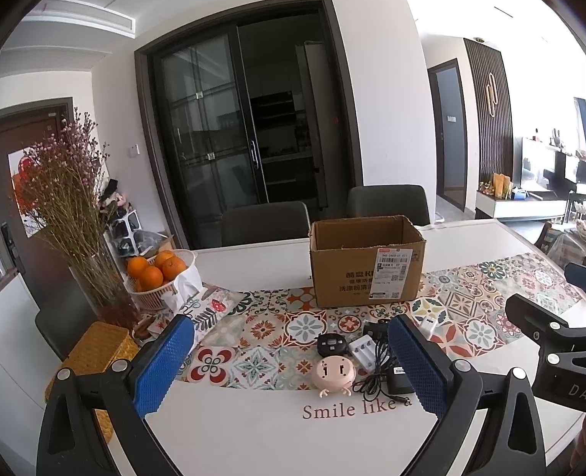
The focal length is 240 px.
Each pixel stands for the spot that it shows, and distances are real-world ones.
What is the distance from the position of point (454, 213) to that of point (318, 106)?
7.712 ft

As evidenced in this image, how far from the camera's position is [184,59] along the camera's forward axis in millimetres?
1303

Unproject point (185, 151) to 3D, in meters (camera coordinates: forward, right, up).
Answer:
(1.649, -0.849, 0.700)

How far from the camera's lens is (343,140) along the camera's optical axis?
163.4 cm

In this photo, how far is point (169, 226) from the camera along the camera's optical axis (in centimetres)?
181.9

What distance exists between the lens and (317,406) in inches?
11.94

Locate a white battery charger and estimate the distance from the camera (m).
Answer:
(363, 350), 0.383 m

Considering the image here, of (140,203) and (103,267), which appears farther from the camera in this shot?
(140,203)

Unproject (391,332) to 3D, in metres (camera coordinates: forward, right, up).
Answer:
(0.104, 0.050, -0.047)

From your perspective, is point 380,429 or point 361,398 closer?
point 380,429

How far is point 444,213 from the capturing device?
2691mm

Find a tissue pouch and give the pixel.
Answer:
(202, 303)

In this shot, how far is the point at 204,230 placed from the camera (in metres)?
1.953

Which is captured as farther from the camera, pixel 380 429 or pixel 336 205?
pixel 336 205

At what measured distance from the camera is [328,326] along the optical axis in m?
0.464

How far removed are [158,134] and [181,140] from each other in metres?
0.222

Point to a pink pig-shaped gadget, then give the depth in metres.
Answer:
(334, 375), 0.318 metres

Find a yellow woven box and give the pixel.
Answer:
(94,353)

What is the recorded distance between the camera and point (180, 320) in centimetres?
9.9

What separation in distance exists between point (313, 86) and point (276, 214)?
1.229m

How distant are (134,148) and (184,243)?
3.135ft
